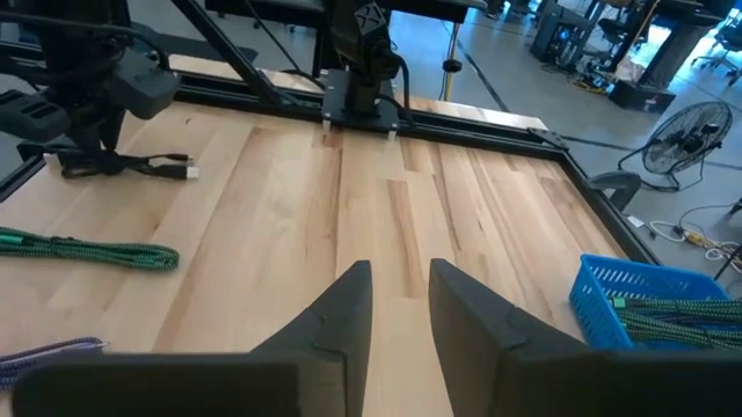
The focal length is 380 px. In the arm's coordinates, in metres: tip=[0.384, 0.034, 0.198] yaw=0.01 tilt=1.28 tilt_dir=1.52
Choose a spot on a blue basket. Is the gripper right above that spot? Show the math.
Blue basket: pixel (611, 277)
Going straight down, the gripper lands: below the image
Error right in the image: about 0.283 m
Error up in the image: about 0.196 m
Image right, in the arm's axes = (cos(yaw), sin(yaw)) = (cos(0.01), sin(0.01)) = (1.000, 0.010)
Image up, in the arm's axes = (-sin(yaw), cos(yaw)) = (-0.010, 1.000)
Move = error right * image right + error up * image up = 0.283 * (1.000, 0.010) + 0.196 * (-0.010, 1.000) = (0.281, 0.199) m
Target = tip + move = (0.384, 0.034) + (0.281, 0.199) = (0.665, 0.233) m
Distance to move = sqrt(0.281^2 + 0.199^2) = 0.344 m
Lined up (within 0.02 m)? 0.344 >= 0.02, so no
